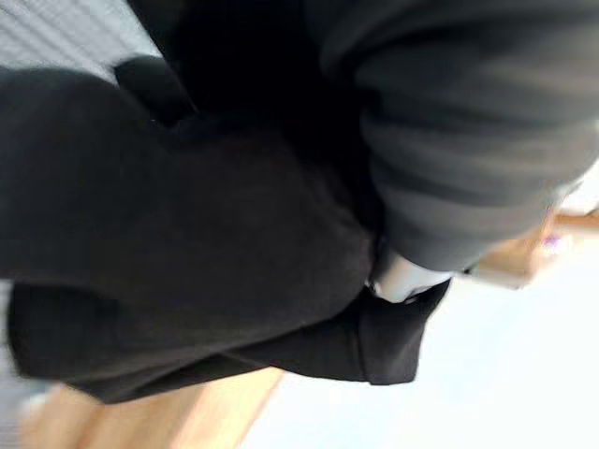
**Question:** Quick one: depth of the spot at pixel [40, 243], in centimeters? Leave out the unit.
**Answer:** 7.3

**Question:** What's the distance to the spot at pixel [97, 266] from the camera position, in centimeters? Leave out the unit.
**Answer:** 7.6

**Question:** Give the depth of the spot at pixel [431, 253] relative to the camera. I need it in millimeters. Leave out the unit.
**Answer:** 78

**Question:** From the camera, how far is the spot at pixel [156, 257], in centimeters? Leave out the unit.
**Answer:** 7.7

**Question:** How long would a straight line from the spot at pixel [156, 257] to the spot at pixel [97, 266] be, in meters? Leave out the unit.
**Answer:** 0.016

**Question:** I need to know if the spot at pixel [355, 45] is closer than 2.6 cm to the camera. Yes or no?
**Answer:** No.

